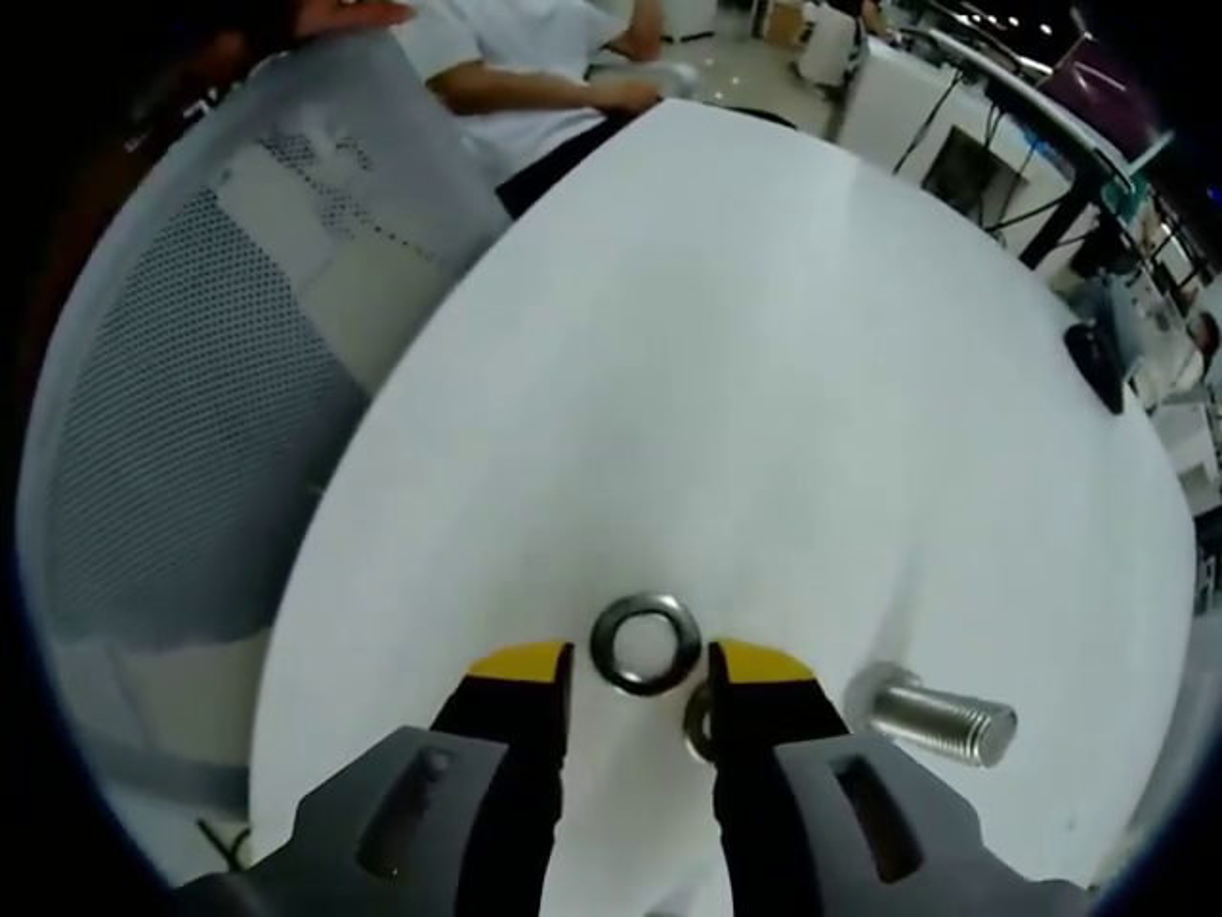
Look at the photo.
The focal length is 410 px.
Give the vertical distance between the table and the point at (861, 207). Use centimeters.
0.0 centimetres
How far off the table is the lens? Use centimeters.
13.6 centimetres
